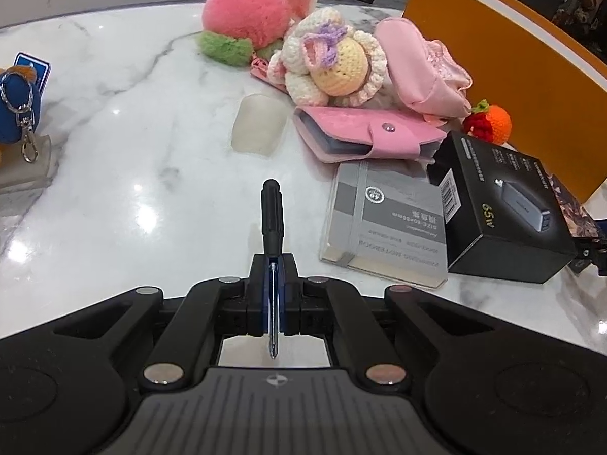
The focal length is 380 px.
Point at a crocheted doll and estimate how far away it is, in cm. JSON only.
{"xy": [326, 62], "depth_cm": 26.8}
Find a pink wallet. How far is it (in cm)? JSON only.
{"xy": [337, 133], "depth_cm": 25.2}
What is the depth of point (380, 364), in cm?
6.1
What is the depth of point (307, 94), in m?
0.302
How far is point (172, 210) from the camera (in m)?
0.228
